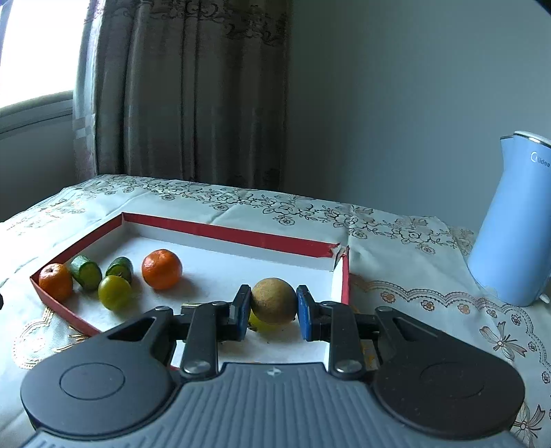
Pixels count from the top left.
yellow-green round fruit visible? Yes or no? yes
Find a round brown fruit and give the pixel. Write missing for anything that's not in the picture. 274,298
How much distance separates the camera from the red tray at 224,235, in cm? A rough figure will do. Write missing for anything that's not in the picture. ~32 centimetres
